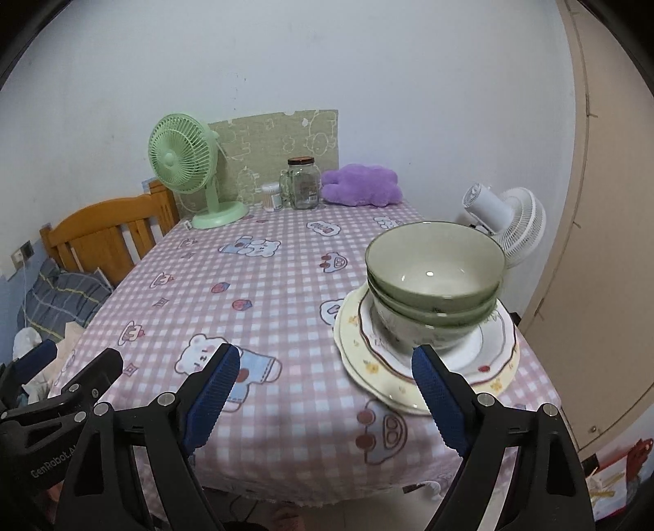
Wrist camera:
Checking the white floor fan at (x=507, y=221) against the spot at pixel (x=417, y=356), the one with less depth is the spot at pixel (x=417, y=356).
The nearer to the camera, of the spot at pixel (x=215, y=168) and the spot at pixel (x=462, y=297), is the spot at pixel (x=462, y=297).
For the spot at pixel (x=415, y=423) versus the spot at pixel (x=189, y=411), the deeper object is the spot at pixel (x=415, y=423).
The spot at pixel (x=337, y=223) sits 23in from the camera.
The photo places the spot at pixel (x=382, y=372) at a depth of 8in.
Straight-line distance, the white floor fan at (x=507, y=221) to the spot at pixel (x=382, y=372): 27in.
Going straight from the spot at pixel (x=417, y=356) to the spot at pixel (x=189, y=411) covers 4in.
